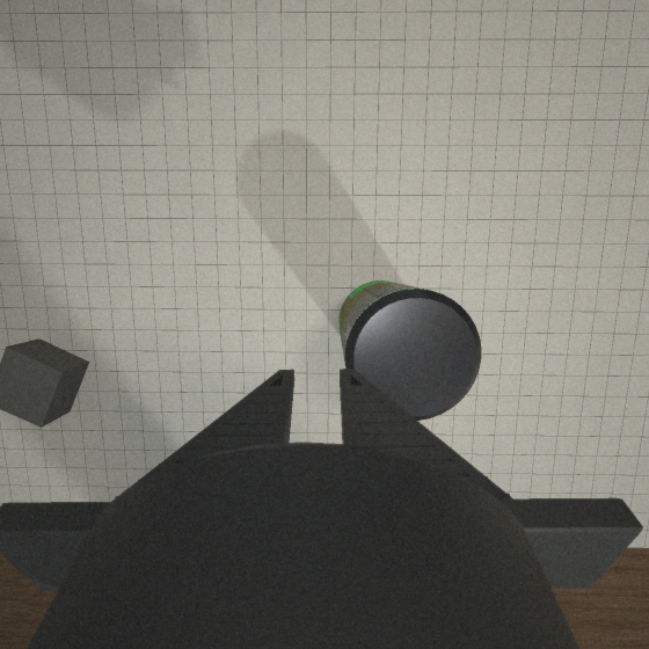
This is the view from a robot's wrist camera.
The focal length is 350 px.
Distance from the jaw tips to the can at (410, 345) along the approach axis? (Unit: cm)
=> In the gripper's forward direction, the gap from the tips to the can at (410, 345) measures 4.6 centimetres.
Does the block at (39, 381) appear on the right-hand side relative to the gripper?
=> No
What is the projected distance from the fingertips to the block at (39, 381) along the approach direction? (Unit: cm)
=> The approach-axis offset between the TCP and the block at (39, 381) is 11.4 centimetres.
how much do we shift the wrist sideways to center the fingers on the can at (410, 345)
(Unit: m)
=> Centering the tool tip on the can at (410, 345) calls for a sideways translation of 0.043 metres to the right.
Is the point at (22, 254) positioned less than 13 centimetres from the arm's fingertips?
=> No
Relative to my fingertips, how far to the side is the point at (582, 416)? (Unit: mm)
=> For the fingers to line up with the point at (582, 416), the hand should shift 222 millimetres to the right.
